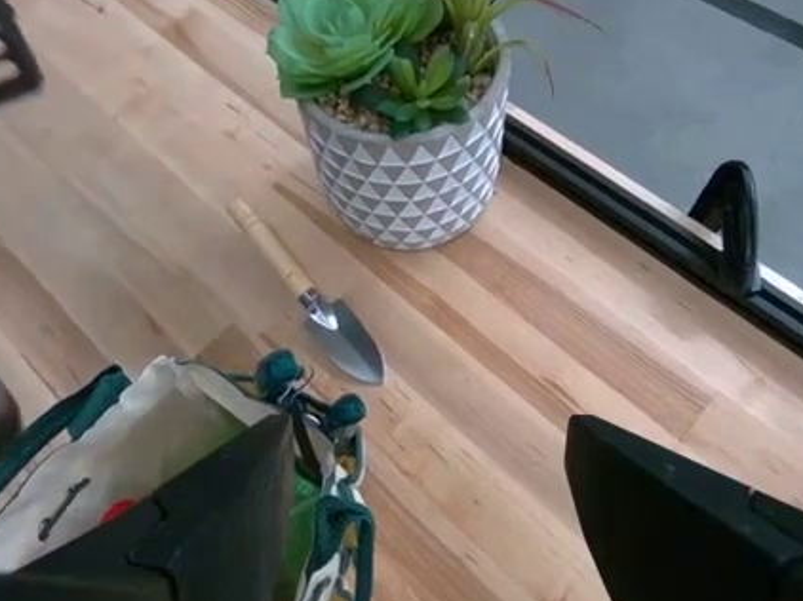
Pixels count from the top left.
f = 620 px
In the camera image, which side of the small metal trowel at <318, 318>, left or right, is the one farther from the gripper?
left
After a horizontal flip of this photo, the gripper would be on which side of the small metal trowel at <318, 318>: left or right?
left
